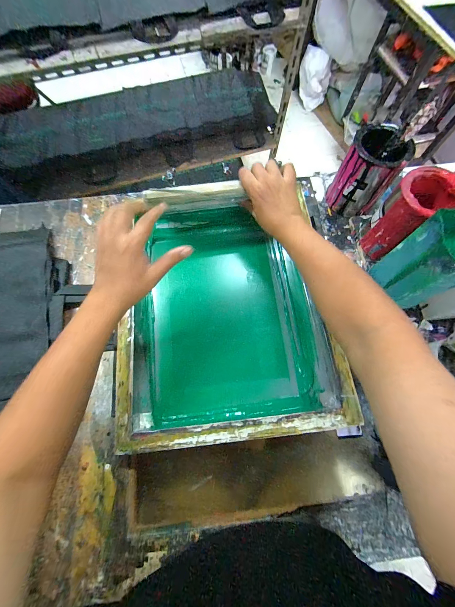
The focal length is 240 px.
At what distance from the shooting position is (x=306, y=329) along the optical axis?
48.0 centimetres

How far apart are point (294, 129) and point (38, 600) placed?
8.862ft

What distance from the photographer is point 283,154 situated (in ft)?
7.259

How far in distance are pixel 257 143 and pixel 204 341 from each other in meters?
1.078

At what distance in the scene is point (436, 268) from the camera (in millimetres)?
339

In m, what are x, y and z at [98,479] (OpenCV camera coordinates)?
(-0.214, 0.292, 0.404)

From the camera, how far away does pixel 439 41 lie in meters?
0.967

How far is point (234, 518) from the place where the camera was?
0.389m

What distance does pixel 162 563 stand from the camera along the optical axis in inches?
14.35

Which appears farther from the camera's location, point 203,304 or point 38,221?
point 38,221

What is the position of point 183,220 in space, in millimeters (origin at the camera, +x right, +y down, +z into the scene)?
(-102, -192, 563)

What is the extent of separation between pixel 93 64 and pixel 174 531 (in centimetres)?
121.4

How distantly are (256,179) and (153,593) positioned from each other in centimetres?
65.0

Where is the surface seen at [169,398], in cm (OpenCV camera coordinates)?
(-10.8, 17.6, 44.9)

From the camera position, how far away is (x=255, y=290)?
509mm

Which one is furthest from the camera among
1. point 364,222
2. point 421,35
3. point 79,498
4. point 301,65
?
point 301,65

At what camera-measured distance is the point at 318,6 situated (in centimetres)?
154.7

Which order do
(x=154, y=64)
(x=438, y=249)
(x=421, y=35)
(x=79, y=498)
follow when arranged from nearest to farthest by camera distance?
1. (x=438, y=249)
2. (x=79, y=498)
3. (x=421, y=35)
4. (x=154, y=64)

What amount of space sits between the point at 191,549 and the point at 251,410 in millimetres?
217

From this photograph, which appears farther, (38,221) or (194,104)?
(194,104)

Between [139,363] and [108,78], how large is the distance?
2293 millimetres

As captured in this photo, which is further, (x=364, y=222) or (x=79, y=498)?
(x=364, y=222)

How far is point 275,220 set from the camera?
1.358 feet
